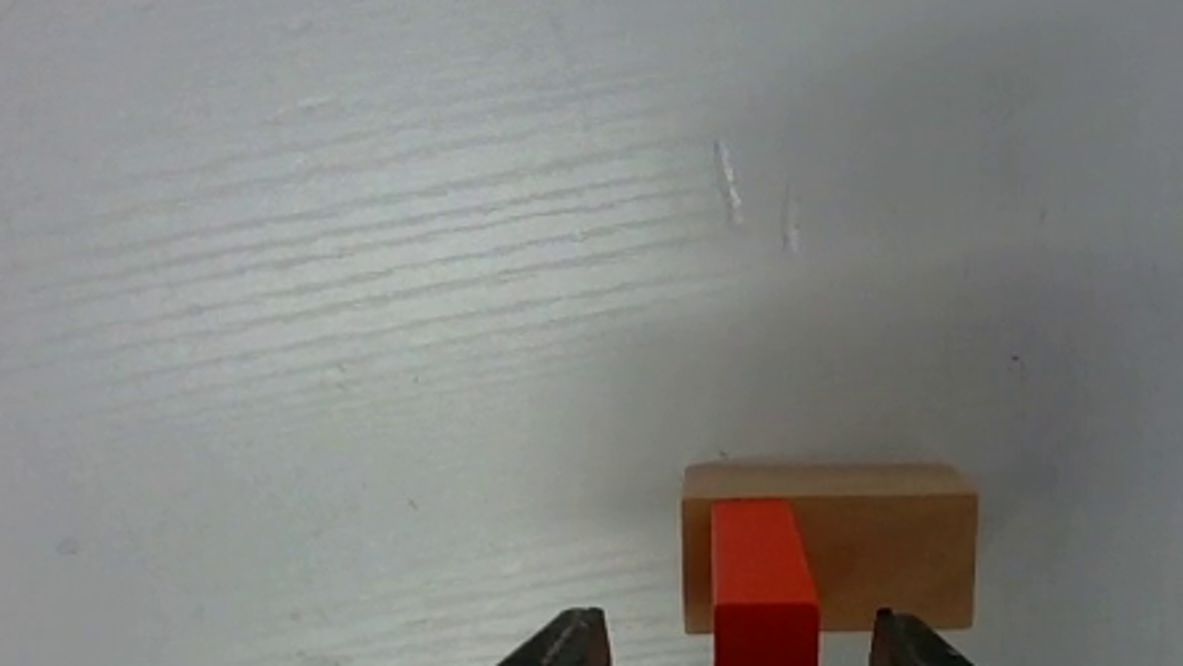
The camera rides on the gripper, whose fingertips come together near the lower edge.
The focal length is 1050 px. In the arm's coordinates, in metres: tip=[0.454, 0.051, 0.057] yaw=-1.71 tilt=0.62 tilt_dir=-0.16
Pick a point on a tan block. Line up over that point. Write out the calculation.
Tan block: pixel (888, 531)
Spot straight below the gripper: (734, 635)
Error right in the picture ≈ 0.025 m
Error up in the picture ≈ 0.008 m
Picture right, in the arm's axes = (cos(yaw), sin(yaw)) = (cos(-1.71), sin(-1.71)) = (-0.139, -0.990)
Picture up, in the arm's axes = (-sin(yaw), cos(yaw)) = (0.990, -0.139)
Move = error right * picture right + error up * picture up = 0.025 * (-0.139, -0.990) + 0.008 * (0.990, -0.139) = (0.004, -0.026) m
Goal = tip + move = (0.454, 0.051) + (0.004, -0.026) = (0.458, 0.025) m
Distance to move = sqrt(0.004^2 + (-0.026)^2) = 0.026 m
Already lined up (within 0.02 m)? 0.026 >= 0.02, so no
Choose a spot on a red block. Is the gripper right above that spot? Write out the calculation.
Red block: pixel (763, 584)
Spot straight below the gripper: (734, 635)
Error right in the picture ≈ 0.003 m
Error up in the picture ≈ 0.012 m
Picture right, in the arm's axes = (cos(yaw), sin(yaw)) = (cos(-1.71), sin(-1.71)) = (-0.139, -0.990)
Picture up, in the arm's axes = (-sin(yaw), cos(yaw)) = (0.990, -0.139)
Move = error right * picture right + error up * picture up = 0.003 * (-0.139, -0.990) + 0.012 * (0.990, -0.139) = (0.011, -0.005) m
Goal = tip + move = (0.454, 0.051) + (0.011, -0.005) = (0.465, 0.046) m
Distance to move = sqrt(0.011^2 + (-0.005)^2) = 0.012 m
Lined up (within 0.02 m)? 0.012 < 0.02, so yes
